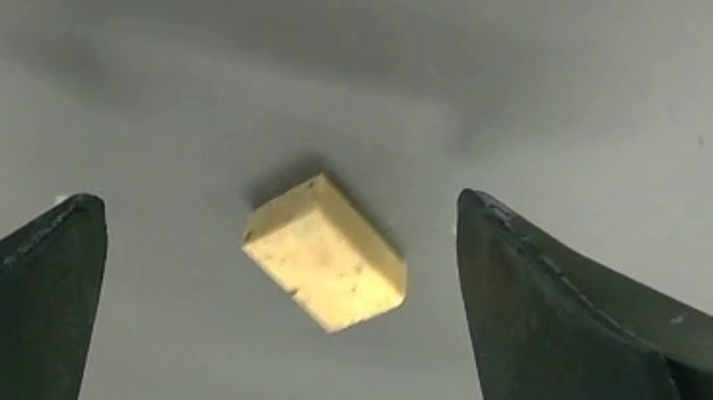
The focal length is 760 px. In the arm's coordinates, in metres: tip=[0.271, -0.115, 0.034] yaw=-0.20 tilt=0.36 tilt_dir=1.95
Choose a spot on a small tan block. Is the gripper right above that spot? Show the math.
Small tan block: at (311, 241)
Spot straight below the gripper: (294, 157)
Offset right in the picture ≈ 0.006 m
Offset up in the picture ≈ -0.013 m
Picture right, in the arm's axes = (cos(yaw), sin(yaw)) = (cos(-0.20), sin(-0.20)) = (0.980, -0.199)
Picture up, in the arm's axes = (-sin(yaw), cos(yaw)) = (0.199, 0.980)
Move = offset right × picture right + offset up × picture up = 0.006 × (0.980, -0.199) + (-0.013) × (0.199, 0.980) = (0.003, -0.014) m
Goal = tip + move = (0.271, -0.115) + (0.003, -0.014) = (0.274, -0.129) m
Distance to move = √(0.003² + (-0.014)²) = 0.014 m
Lined up (within 0.02 m)? 0.014 < 0.02, so yes
